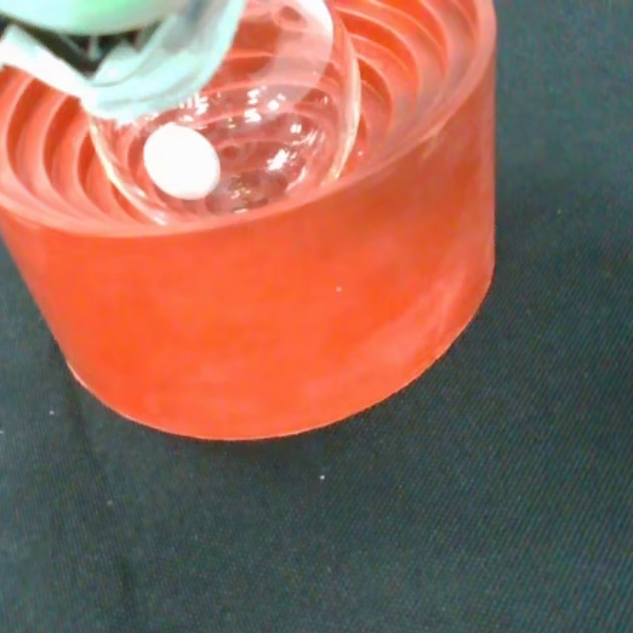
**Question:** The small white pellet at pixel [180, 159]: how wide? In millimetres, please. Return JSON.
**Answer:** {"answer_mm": 13}

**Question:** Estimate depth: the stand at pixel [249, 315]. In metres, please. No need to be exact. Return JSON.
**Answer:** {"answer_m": 0.14}

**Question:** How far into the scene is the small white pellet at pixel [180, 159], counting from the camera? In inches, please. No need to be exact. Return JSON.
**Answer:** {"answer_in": 6}

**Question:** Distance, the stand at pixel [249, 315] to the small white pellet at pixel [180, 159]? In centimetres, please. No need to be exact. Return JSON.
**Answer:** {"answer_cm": 3}

